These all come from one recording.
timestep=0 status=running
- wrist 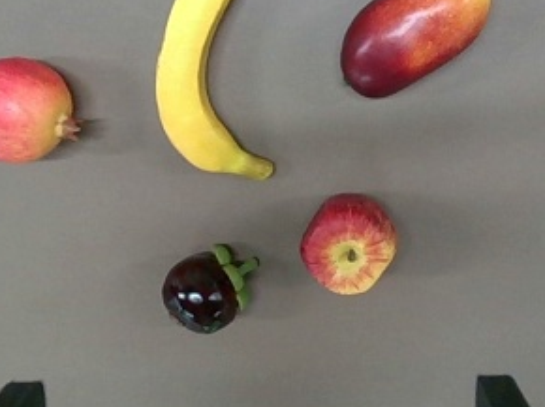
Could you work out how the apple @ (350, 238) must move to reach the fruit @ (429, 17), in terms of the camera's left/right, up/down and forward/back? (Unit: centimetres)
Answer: Right 5.1 cm, then up 15.4 cm, then back 3.3 cm.
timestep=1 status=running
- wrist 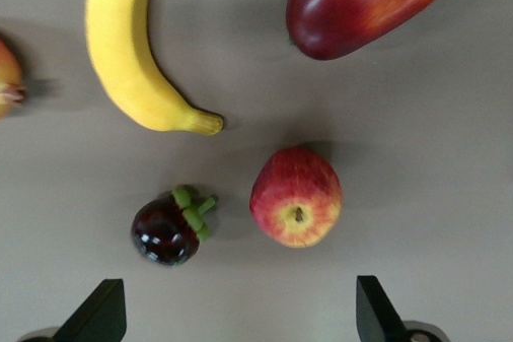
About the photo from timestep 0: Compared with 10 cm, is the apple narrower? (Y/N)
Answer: Y.
